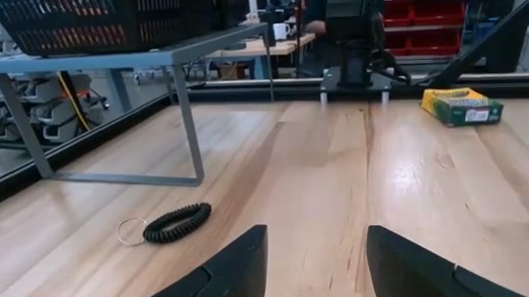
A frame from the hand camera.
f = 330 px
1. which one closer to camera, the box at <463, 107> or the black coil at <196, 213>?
The black coil.
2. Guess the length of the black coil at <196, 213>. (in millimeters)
60 mm.
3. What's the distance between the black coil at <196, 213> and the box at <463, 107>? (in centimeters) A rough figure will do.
37 cm.
